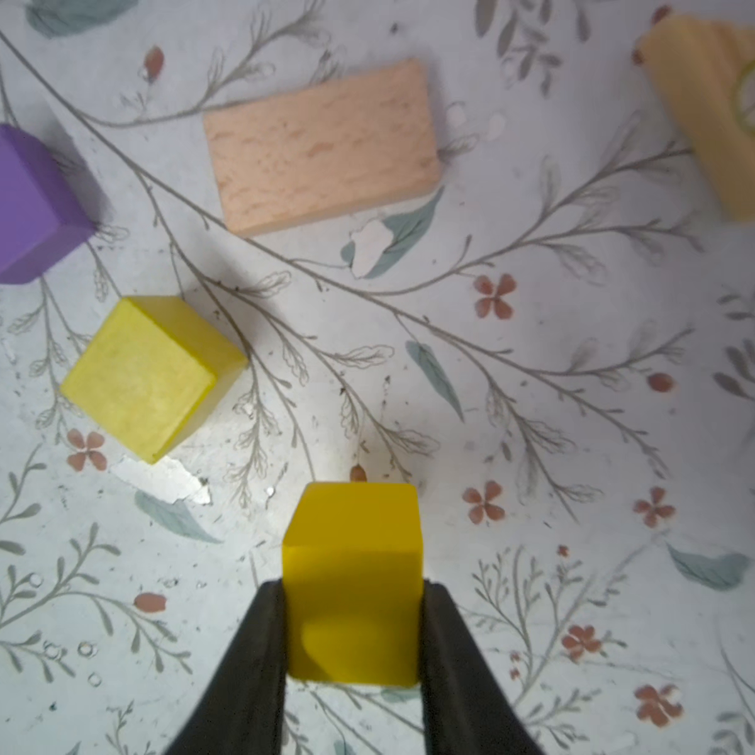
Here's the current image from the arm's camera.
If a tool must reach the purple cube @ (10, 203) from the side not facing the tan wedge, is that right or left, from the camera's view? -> left
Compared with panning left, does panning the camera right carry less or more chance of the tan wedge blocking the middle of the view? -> more
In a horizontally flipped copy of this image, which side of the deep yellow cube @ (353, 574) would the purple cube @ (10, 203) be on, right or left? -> right
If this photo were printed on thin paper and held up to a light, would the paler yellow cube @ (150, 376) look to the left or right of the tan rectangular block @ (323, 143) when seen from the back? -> right
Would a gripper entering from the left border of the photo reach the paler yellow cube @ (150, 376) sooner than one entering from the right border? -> yes
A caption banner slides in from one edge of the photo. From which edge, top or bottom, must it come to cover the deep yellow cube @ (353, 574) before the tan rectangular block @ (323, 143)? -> bottom
